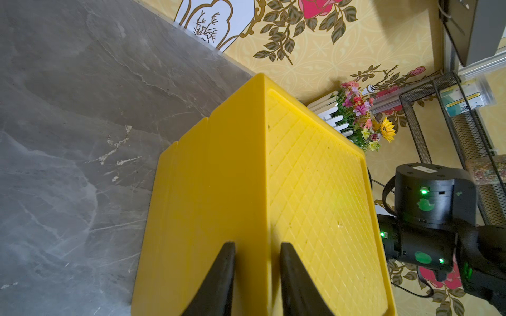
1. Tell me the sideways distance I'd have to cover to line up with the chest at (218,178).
left: 0.9 inches
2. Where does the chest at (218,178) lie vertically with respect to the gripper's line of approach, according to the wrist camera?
up: 0.8 inches
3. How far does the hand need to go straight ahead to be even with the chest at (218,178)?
1.5 inches
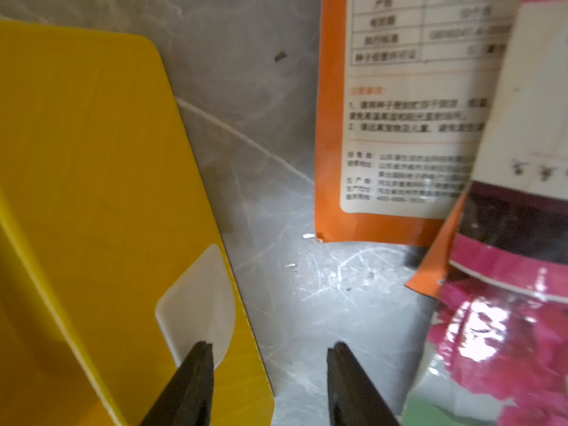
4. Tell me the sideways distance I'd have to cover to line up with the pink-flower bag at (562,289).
right: 3.3 inches
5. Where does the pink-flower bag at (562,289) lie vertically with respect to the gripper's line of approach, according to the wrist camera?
up: 1.1 inches
